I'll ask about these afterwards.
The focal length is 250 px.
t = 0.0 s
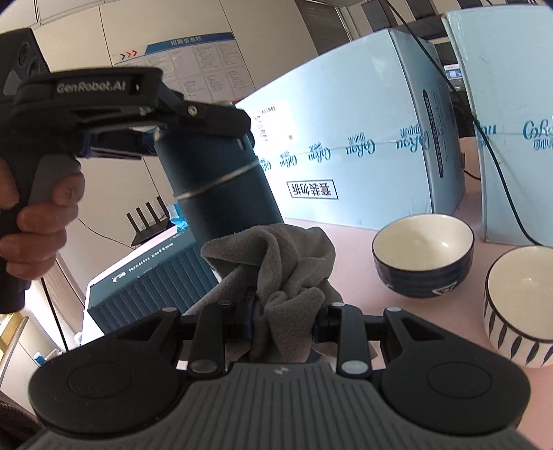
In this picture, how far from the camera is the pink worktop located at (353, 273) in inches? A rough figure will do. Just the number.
12
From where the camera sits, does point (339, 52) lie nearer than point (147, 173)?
yes
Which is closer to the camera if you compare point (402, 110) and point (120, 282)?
point (402, 110)
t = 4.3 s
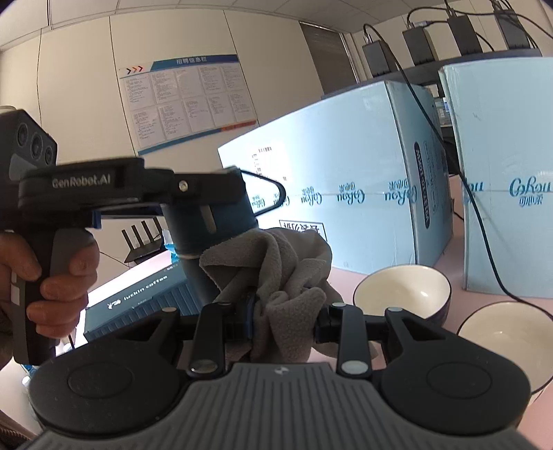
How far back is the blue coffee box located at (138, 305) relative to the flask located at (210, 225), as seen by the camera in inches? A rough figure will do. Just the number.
6
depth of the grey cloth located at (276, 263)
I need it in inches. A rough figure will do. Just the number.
5
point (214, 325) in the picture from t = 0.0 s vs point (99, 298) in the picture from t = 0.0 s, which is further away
point (99, 298) in the picture from t = 0.0 s
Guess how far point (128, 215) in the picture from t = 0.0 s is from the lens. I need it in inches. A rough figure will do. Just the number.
58
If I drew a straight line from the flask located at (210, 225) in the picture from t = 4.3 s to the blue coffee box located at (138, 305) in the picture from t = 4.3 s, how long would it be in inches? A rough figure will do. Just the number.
9
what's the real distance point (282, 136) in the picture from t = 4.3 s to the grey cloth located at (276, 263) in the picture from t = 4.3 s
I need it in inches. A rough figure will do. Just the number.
13
